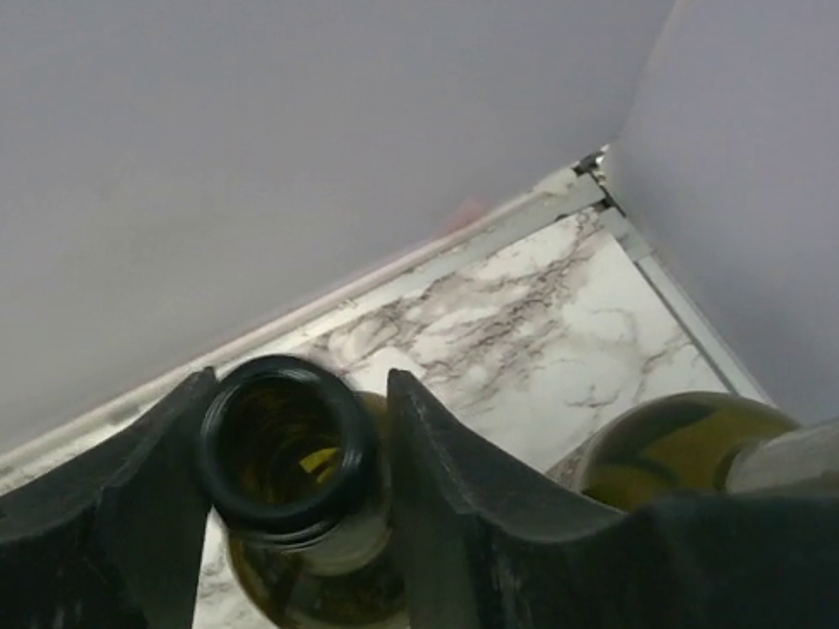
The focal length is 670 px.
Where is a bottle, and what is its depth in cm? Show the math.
Position in the image: (682, 441)
Endpoints: (577, 469), (792, 420)
Apparent span = √((792 − 577)² + (469 − 420)²) = 221 px
Actual span ≈ 5.8 cm
Distance = focal length × actual span ÷ apparent span = 670 × 5.8 ÷ 221 = 17.6 cm
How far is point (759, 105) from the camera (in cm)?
32.4
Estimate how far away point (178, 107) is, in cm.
24.9
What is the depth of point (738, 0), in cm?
30.7
